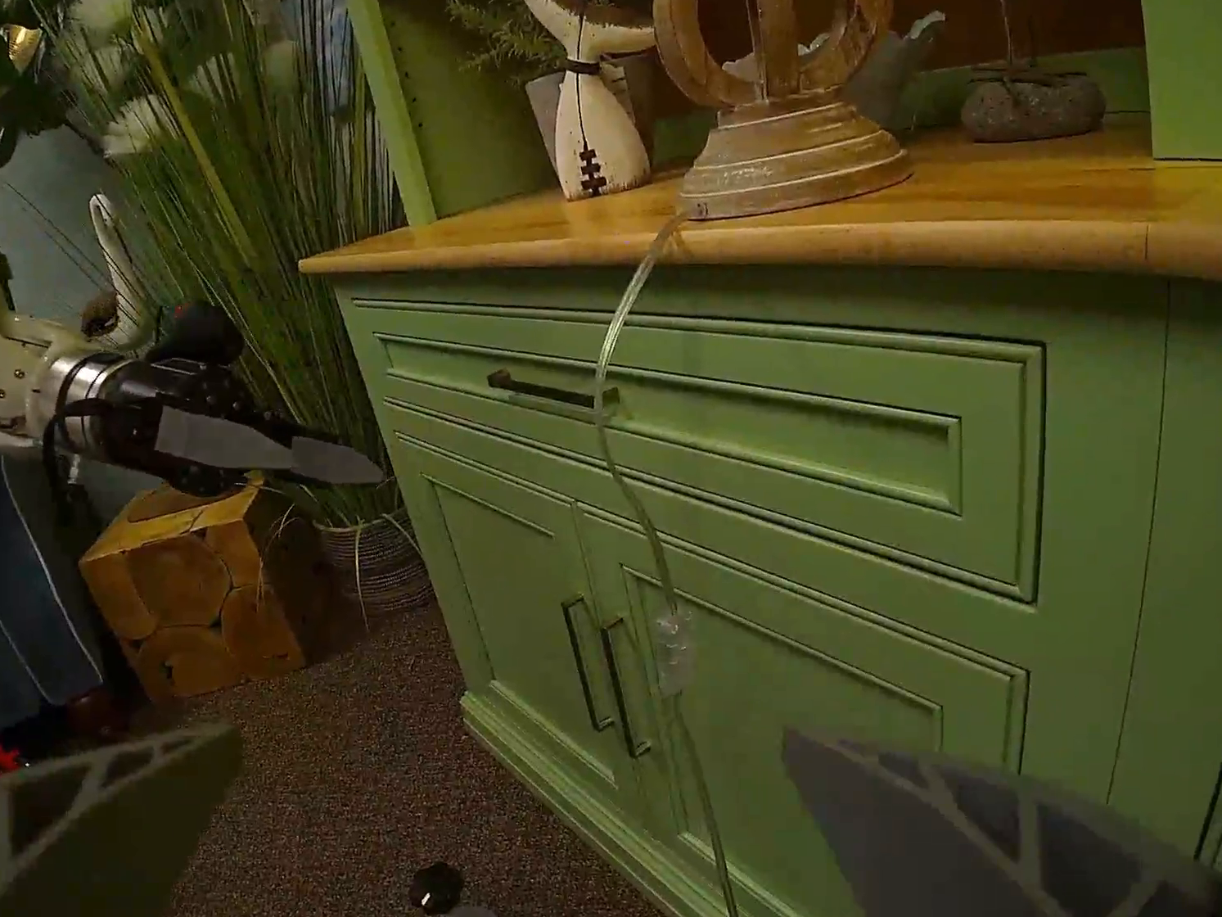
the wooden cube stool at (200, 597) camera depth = 1555 mm
